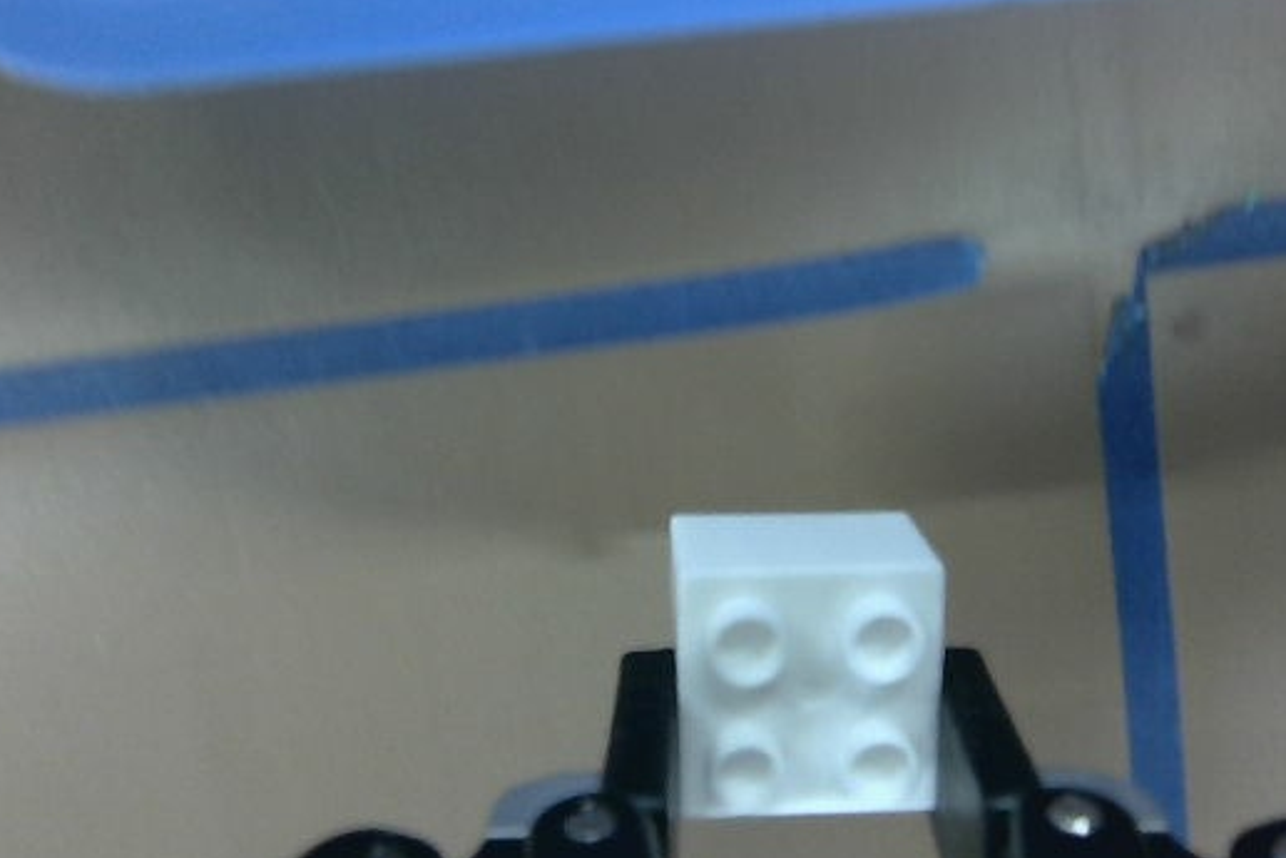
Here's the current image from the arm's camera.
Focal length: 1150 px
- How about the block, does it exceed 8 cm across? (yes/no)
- no
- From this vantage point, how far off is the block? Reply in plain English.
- About 13.8 cm from the camera.
